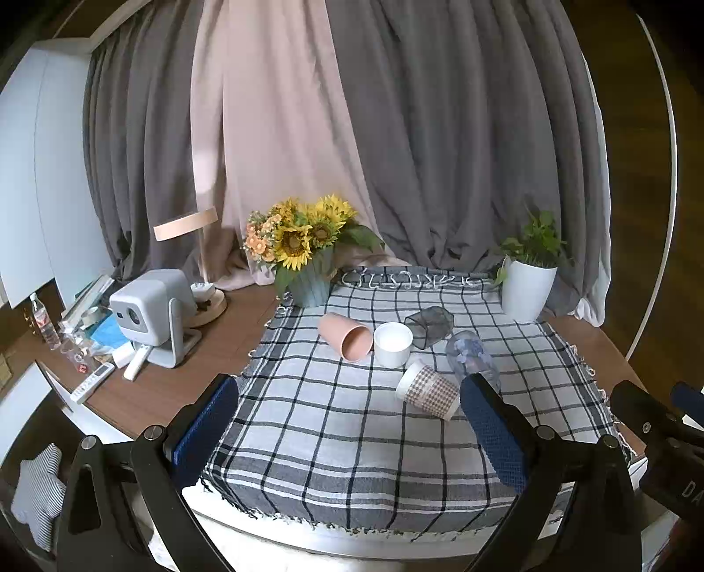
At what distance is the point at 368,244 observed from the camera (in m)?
0.668

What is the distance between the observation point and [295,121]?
1.897 ft

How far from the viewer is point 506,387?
401 millimetres

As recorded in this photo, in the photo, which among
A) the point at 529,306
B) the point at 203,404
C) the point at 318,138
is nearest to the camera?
the point at 203,404

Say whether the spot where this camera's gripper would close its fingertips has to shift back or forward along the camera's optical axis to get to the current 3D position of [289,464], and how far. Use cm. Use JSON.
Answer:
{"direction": "forward", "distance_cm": 18.2}

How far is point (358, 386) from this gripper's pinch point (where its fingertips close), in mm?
333

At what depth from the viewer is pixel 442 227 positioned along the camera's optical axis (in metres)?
0.670

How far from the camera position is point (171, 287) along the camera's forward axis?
0.469 meters

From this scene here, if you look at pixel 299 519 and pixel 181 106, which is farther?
pixel 181 106

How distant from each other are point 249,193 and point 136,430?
63.1 centimetres

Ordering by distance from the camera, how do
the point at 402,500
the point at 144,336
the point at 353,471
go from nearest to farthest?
1. the point at 402,500
2. the point at 353,471
3. the point at 144,336

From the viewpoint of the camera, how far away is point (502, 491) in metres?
0.240

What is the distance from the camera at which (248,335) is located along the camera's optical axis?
1.953 ft

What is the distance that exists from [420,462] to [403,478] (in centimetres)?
3.3

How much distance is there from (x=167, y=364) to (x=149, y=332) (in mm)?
97

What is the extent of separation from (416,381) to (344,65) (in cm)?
75.7

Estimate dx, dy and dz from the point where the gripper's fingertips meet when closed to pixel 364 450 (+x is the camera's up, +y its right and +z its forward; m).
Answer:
(-0.174, 0.022, 0.200)

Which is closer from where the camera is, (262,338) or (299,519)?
(299,519)

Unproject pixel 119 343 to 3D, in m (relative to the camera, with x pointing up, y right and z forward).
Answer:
(-0.118, -0.602, 0.512)

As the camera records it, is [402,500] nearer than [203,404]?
No

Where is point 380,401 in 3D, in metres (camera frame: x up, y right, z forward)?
(-0.164, 0.049, 0.409)

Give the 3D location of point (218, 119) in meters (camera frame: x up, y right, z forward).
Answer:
(0.506, -0.370, 0.571)

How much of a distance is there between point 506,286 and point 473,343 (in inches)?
9.88

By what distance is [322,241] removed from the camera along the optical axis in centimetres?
53.7

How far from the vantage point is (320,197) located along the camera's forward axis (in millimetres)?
685

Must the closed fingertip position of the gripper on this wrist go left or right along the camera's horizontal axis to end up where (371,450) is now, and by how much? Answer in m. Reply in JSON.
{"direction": "right", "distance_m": 0.030}

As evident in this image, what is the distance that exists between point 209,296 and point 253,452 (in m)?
0.499
